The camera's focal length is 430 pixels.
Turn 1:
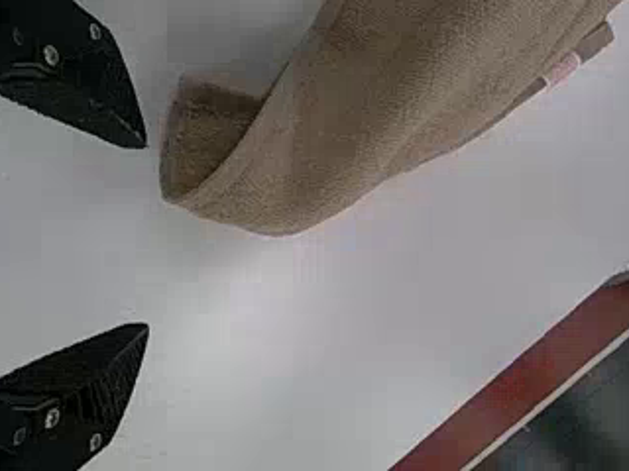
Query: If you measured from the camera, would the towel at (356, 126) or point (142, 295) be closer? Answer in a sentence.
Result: The towel at (356, 126) sits closer.
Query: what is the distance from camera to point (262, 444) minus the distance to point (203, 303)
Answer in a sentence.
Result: That's about 10.0 centimetres.
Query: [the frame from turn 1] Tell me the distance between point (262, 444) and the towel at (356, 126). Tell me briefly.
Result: ~31.2 centimetres
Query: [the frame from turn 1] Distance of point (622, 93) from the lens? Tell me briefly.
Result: Close to 34.4 centimetres.
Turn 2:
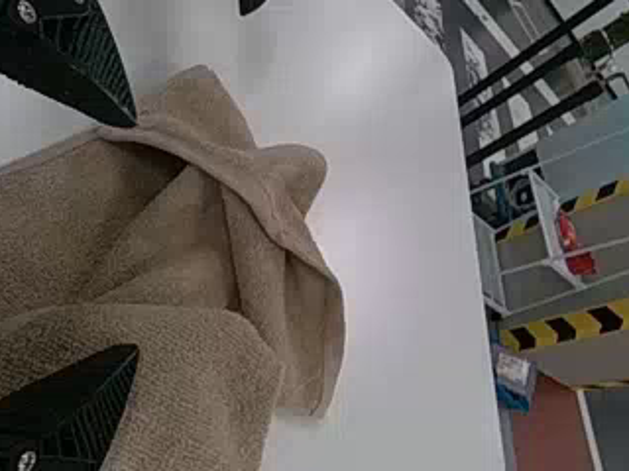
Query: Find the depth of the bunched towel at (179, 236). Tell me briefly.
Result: Roughly 27.7 centimetres from the viewpoint.
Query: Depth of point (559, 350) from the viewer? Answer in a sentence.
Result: I'd say 212.9 centimetres.
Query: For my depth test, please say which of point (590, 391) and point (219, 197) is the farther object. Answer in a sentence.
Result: Point (590, 391) is further.
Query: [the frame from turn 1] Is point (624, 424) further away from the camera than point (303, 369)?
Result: yes
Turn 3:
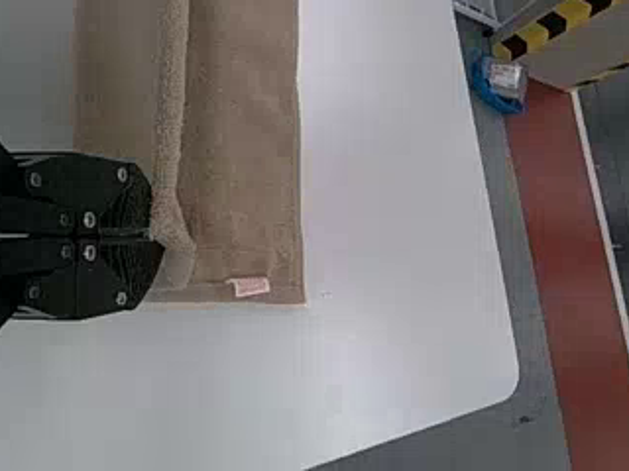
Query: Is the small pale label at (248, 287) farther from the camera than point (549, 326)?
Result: no
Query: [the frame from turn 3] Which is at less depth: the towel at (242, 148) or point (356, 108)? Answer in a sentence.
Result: The closer one is the towel at (242, 148).
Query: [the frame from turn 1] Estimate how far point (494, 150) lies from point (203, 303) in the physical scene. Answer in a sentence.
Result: They're about 24.0 centimetres apart.
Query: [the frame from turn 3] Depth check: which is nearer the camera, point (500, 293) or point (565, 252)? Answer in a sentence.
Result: Point (500, 293) is the nearer one.
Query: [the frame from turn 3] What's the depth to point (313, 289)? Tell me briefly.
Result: Close to 37.4 centimetres.
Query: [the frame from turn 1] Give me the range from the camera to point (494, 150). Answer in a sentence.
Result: Point (494, 150) sits about 32.2 centimetres away.
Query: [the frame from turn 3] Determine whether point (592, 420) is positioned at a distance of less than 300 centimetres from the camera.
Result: yes
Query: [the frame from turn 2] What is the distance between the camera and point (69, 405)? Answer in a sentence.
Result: I'd say 13.4 centimetres.
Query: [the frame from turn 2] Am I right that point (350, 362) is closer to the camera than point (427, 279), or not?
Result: yes
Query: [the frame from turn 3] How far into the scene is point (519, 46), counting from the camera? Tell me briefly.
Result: 218.7 centimetres.
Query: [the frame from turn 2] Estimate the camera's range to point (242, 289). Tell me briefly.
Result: Around 28.2 centimetres.
